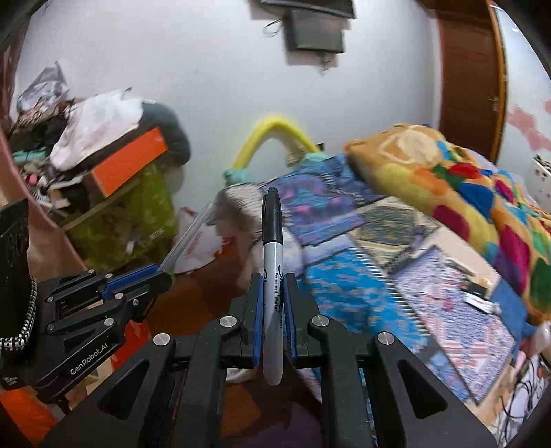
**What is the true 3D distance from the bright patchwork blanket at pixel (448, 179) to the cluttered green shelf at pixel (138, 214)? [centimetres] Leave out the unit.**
107.5

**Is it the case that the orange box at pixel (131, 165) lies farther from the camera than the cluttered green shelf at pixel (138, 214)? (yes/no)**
No.

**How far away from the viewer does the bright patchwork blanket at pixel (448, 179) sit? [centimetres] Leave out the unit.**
52.0

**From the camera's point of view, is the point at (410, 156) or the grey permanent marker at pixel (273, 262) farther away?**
point at (410, 156)

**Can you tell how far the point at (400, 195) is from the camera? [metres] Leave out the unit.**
0.547

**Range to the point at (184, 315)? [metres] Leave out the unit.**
0.841

